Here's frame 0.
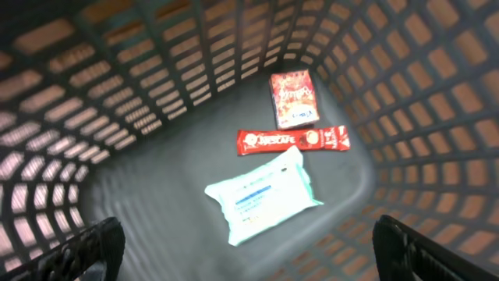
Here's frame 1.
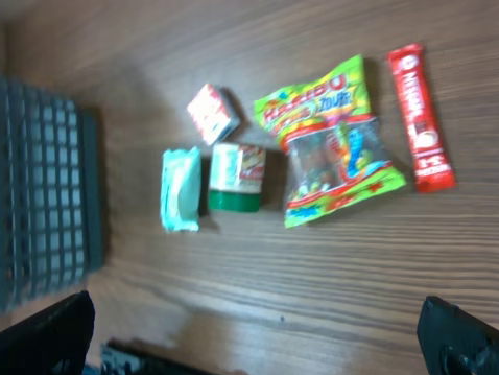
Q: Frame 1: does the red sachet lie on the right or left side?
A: right
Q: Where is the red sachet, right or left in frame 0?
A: right
